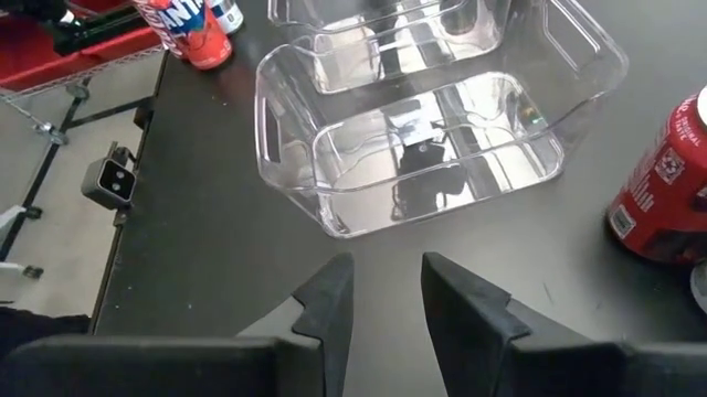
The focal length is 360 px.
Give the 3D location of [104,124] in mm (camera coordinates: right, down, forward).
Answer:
(-1540, -466, 2181)

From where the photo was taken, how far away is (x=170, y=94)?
53.7 cm

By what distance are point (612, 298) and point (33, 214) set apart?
2.499 metres

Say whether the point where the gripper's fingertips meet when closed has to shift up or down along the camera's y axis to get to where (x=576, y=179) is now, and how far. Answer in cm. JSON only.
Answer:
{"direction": "up", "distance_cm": 3.6}

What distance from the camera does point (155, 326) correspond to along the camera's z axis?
339mm

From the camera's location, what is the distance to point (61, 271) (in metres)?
1.635

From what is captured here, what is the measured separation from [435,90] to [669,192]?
0.807 feet

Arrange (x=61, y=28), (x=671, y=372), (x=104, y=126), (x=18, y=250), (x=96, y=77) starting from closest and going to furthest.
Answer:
(x=671, y=372) < (x=61, y=28) < (x=18, y=250) < (x=104, y=126) < (x=96, y=77)

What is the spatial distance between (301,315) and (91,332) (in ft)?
1.319

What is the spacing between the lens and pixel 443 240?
307 millimetres

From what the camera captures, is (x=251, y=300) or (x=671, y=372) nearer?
(x=671, y=372)

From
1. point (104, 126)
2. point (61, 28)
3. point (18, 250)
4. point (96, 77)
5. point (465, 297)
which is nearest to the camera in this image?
point (465, 297)

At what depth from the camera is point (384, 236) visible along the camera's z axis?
1.061 feet

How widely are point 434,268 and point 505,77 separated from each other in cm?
35.5

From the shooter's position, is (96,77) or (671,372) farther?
(96,77)

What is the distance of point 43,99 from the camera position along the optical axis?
2546 mm

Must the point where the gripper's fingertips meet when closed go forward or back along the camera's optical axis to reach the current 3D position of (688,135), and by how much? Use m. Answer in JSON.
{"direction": "forward", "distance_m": 0.071}

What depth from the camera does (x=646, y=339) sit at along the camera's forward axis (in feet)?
0.773

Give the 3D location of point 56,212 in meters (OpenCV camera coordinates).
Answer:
(-1.571, 0.067, 1.868)

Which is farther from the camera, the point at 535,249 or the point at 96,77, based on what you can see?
the point at 96,77

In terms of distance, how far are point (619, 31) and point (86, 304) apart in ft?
6.249

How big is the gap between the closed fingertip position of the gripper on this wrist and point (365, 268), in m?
0.208

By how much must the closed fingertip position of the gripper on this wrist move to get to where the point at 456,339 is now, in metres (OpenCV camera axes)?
(0.012, 0.012, -0.031)

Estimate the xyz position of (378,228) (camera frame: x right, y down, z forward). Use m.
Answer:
(0.022, 0.027, 0.330)

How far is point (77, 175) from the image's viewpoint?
1982 millimetres

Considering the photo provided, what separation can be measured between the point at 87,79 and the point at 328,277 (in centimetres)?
319.3

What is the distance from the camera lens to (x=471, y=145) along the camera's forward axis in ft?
1.144
